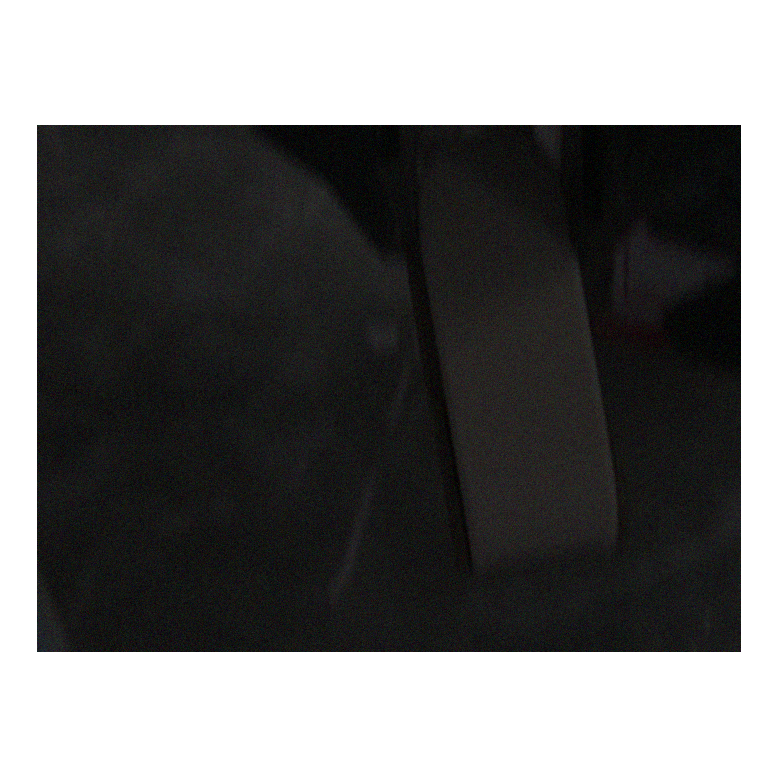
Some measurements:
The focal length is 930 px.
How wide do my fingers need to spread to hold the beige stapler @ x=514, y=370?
My estimate is 2.5 centimeters.
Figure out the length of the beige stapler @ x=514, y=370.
It measures roughly 6.4 centimeters.
